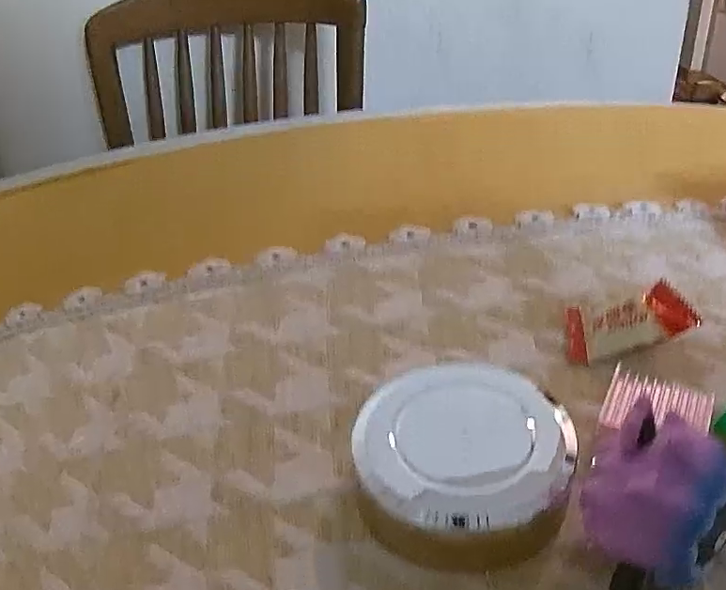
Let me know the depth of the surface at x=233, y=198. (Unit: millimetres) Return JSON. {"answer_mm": 420}
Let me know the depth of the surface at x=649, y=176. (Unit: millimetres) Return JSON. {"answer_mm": 427}
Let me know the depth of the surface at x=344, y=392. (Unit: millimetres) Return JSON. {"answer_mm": 279}
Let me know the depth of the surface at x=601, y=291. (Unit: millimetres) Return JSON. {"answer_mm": 326}
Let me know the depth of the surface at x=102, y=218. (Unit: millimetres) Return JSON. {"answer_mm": 418}
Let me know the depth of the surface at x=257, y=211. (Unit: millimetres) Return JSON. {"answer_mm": 404}
